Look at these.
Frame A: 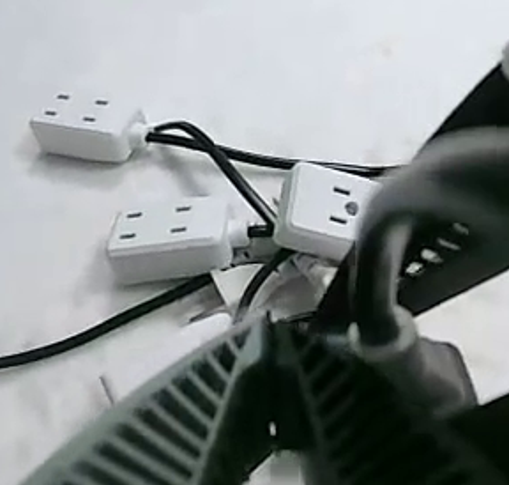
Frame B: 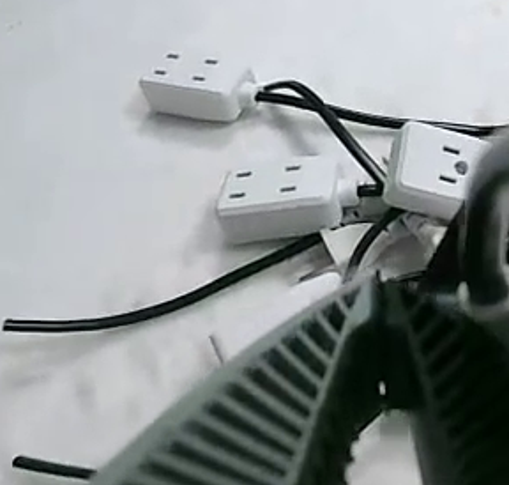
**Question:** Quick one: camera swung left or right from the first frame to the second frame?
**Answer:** Left

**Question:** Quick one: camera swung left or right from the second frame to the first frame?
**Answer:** Right

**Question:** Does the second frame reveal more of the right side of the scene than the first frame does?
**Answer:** No

